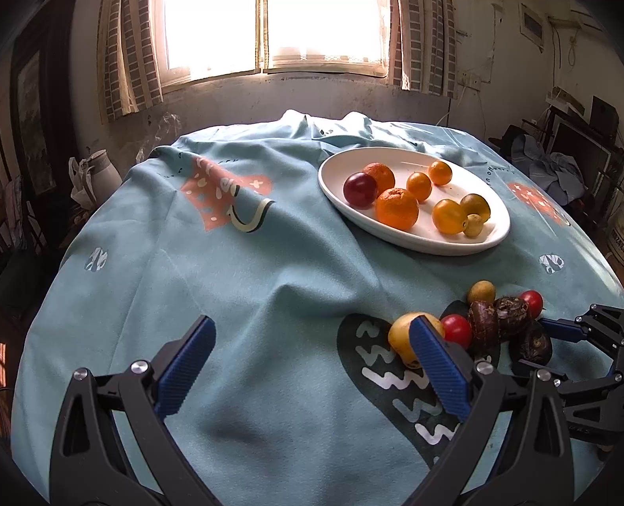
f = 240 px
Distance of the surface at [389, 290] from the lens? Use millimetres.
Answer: 185 mm
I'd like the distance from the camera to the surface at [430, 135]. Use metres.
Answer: 0.521 m
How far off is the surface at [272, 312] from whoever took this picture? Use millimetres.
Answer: 160 mm
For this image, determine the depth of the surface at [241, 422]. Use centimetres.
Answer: 11.4 cm
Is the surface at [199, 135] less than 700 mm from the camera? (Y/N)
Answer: Y
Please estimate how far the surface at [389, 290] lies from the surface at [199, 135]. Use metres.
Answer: 0.594 m
